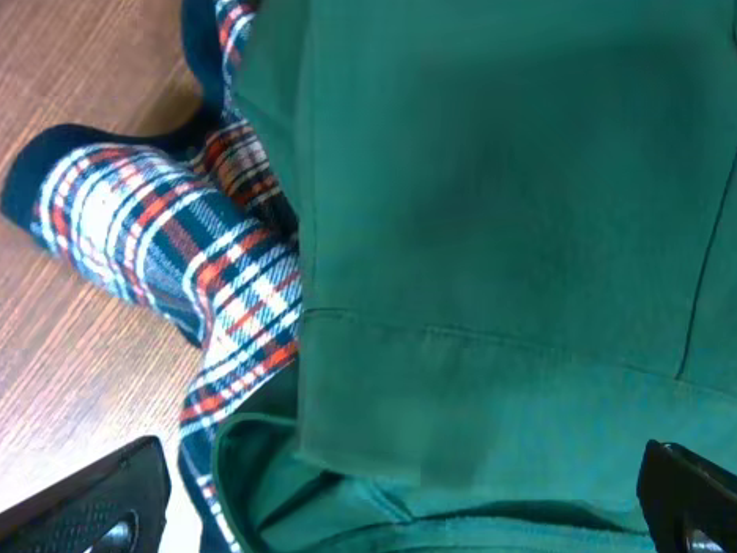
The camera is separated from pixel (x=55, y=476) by 277 mm.
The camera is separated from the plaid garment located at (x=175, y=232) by 195 mm.
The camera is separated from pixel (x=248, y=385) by 194 mm.
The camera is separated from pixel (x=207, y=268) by 191 mm.
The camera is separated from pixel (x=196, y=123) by 271 mm.
